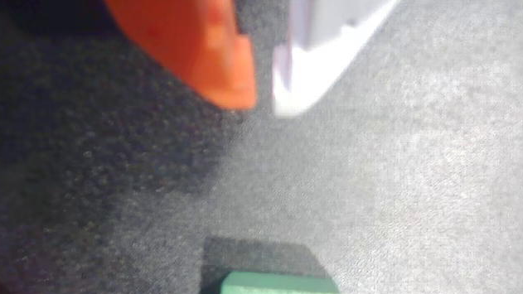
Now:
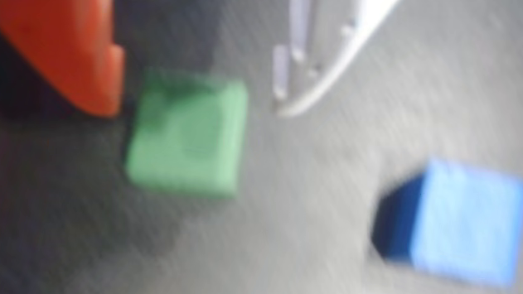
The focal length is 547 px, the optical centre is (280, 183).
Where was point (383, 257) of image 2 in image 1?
out of view
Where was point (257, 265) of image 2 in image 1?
out of view
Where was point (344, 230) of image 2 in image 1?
out of view
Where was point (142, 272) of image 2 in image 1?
out of view
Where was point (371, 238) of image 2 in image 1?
out of view
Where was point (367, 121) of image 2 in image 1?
out of view
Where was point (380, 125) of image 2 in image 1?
out of view
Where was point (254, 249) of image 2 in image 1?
out of view
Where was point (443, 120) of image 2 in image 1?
out of view
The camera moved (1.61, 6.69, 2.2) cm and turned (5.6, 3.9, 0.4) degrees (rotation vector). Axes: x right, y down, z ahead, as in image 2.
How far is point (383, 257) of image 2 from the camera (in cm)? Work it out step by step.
In image 1: out of view, so can't triangulate
Depth by eye ≈ 13.1 cm
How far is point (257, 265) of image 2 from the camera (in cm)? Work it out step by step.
In image 1: out of view, so can't triangulate
Depth by eye ≈ 12.8 cm
